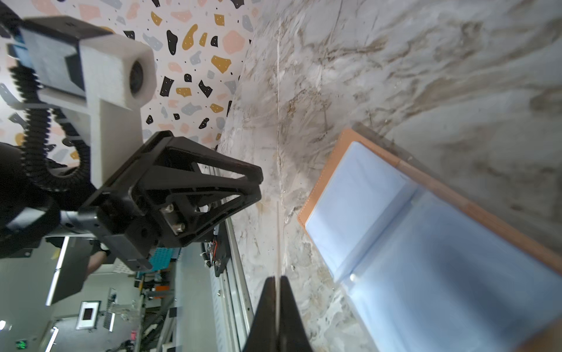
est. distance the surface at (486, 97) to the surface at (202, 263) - 23.3 inches.
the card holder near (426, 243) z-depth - 4.5 inches.
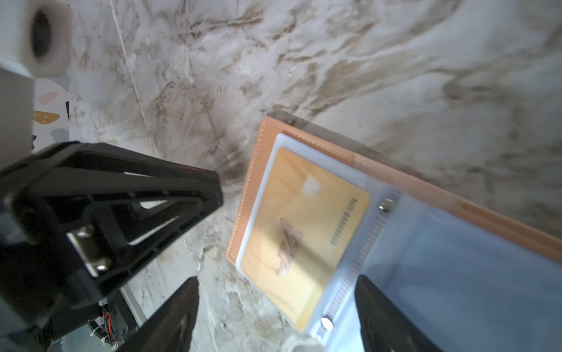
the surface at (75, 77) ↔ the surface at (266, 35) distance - 16.3 inches.
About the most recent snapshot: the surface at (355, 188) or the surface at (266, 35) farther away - The surface at (266, 35).
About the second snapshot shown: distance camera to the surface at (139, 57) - 8.5 inches.
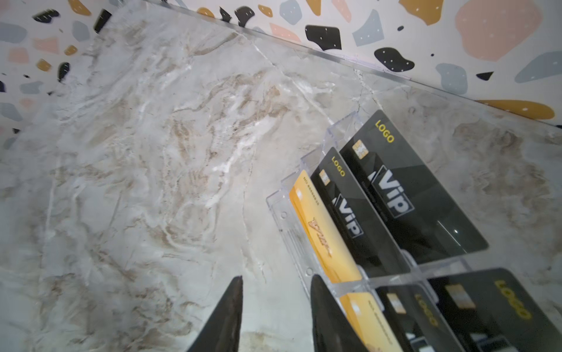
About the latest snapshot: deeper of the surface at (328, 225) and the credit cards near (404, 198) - The surface at (328, 225).
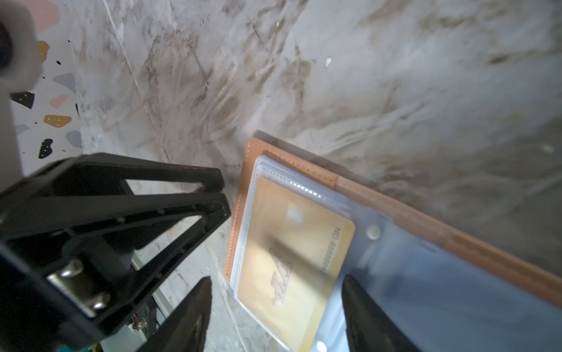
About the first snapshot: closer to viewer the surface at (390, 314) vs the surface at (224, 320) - The surface at (390, 314).
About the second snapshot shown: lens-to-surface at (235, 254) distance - 5.7 inches.
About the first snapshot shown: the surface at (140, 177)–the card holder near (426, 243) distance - 7.2 inches.
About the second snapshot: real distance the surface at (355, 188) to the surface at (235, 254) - 3.8 inches.
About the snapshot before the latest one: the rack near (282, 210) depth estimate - 9.1 inches.
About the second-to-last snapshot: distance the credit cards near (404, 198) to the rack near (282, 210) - 5.2 inches.
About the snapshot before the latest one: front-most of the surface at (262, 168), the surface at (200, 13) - The surface at (262, 168).
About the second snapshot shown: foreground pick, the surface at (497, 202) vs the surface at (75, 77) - The surface at (497, 202).
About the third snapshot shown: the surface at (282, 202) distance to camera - 9.2 inches.
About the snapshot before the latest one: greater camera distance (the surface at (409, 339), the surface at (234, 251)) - The surface at (234, 251).
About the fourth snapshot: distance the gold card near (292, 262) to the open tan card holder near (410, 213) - 2.3 inches.
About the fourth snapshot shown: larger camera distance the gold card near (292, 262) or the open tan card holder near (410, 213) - The gold card.
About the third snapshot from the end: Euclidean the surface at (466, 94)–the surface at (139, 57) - 11.1 inches.
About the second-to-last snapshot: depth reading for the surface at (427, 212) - 4.6 inches.
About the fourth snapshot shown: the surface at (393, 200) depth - 3.2 inches.
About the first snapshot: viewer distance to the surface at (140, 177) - 5.2 inches.
